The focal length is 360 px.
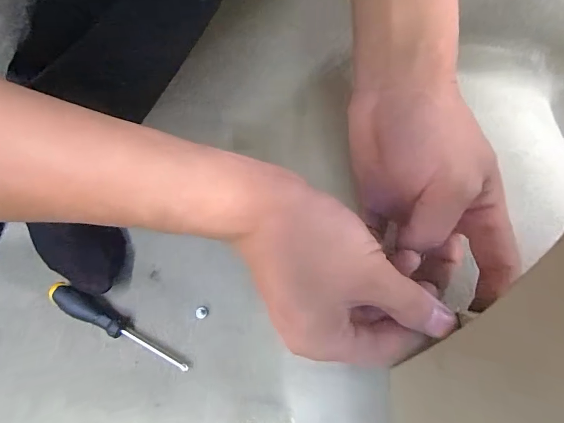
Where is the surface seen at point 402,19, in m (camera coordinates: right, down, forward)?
(0.067, -0.110, 0.211)

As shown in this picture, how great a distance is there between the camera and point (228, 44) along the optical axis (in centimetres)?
38.2

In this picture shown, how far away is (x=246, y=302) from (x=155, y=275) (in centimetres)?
10.3

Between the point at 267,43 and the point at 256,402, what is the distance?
0.36 meters

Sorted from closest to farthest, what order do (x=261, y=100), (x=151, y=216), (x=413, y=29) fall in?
1. (x=151, y=216)
2. (x=413, y=29)
3. (x=261, y=100)

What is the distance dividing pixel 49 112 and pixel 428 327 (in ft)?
0.73

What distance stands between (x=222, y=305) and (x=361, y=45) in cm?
28.0

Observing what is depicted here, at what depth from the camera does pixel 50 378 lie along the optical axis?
0.32 m

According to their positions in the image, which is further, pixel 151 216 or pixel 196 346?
pixel 196 346

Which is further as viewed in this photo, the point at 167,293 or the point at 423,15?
the point at 167,293

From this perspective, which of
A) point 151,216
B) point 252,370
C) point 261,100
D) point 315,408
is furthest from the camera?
point 261,100

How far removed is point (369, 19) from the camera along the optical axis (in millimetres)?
223

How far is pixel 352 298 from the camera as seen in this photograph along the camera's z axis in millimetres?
187

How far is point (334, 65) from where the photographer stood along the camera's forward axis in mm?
408

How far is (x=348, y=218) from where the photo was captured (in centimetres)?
18.5

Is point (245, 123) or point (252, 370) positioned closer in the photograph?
point (252, 370)

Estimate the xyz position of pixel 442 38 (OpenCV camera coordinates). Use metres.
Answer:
(0.087, -0.096, 0.207)

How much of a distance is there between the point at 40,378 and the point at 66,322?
53 millimetres

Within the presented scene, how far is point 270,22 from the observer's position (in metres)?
0.36

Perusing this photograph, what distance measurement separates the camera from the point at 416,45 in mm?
208

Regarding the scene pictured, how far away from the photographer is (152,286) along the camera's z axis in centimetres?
37.7

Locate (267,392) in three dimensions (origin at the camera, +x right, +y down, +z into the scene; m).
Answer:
(-0.016, 0.166, 0.342)

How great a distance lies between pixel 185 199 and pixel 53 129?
0.07 metres
